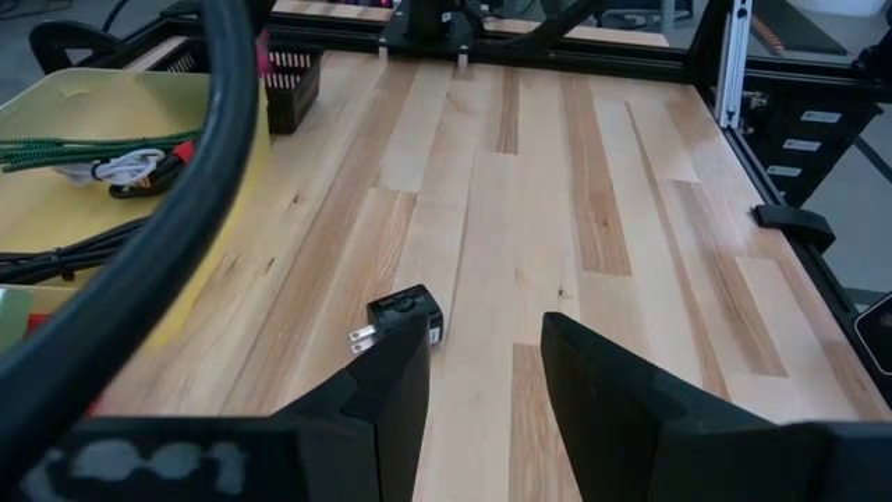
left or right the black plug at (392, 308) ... Left
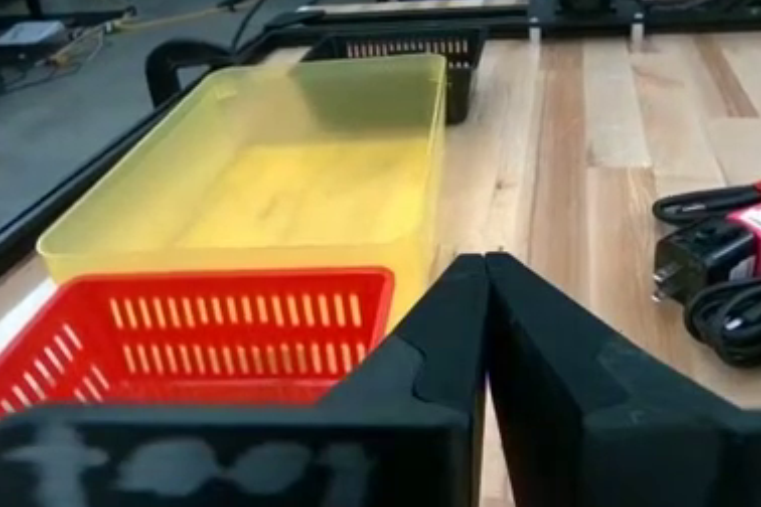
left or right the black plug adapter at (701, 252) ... Right
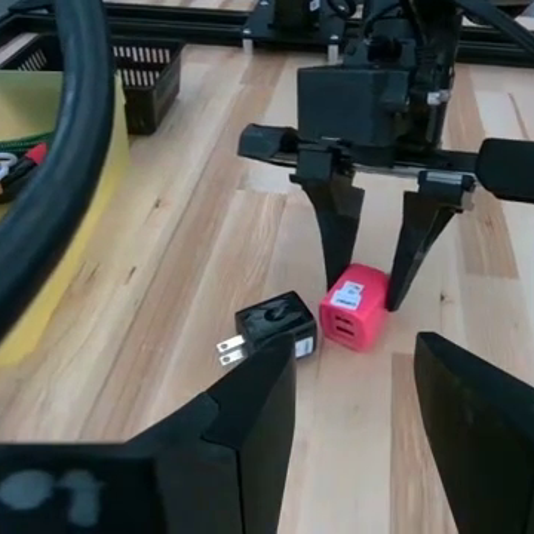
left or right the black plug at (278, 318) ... Left
